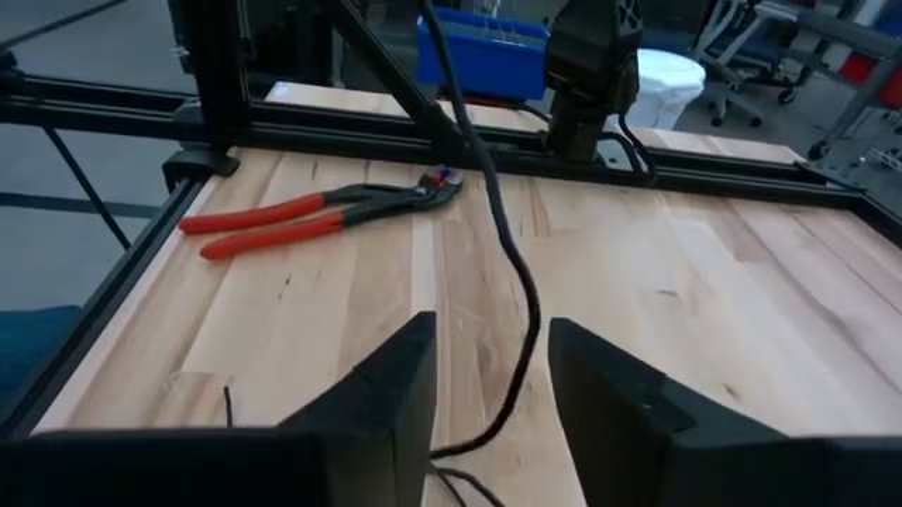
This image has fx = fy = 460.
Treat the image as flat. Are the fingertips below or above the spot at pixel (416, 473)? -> above
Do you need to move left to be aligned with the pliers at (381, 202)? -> yep
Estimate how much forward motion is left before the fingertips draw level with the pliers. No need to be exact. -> 29 centimeters
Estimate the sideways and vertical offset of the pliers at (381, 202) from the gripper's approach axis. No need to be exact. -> 7 centimeters left; 4 centimeters down
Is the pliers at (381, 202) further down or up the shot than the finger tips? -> up
